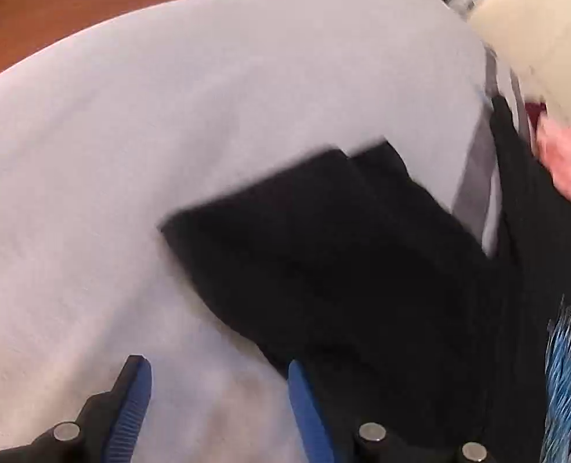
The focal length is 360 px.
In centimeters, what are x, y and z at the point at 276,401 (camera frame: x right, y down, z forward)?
(-0.2, 7.3, 14.2)

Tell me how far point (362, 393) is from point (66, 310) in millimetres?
141

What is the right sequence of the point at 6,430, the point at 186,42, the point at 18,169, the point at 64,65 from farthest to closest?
the point at 186,42 → the point at 64,65 → the point at 18,169 → the point at 6,430

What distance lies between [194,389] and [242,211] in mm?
86

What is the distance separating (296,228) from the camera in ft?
0.58

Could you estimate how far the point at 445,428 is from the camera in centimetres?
17.2

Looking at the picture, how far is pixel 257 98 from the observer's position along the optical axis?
0.762ft

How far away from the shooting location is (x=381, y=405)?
0.16m

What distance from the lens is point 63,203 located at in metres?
0.14

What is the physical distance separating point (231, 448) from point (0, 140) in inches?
7.48

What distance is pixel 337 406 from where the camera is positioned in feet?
0.28

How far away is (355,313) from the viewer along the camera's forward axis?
17.4 cm

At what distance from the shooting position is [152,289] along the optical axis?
5.52 inches

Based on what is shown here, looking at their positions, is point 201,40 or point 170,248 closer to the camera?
point 170,248

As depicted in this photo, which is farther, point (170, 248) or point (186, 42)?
point (186, 42)

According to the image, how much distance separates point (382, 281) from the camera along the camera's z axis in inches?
7.48

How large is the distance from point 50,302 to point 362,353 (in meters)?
0.14

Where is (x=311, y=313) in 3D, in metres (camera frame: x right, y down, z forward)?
(0.013, 0.037, 0.162)

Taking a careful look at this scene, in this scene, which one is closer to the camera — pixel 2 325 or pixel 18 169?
pixel 2 325

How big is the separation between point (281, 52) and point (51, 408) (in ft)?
0.96

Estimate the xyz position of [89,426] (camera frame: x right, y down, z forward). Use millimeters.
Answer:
(-46, 47, 66)

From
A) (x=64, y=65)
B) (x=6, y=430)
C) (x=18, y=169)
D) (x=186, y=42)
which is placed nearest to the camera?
(x=6, y=430)

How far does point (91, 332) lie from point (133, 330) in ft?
0.06
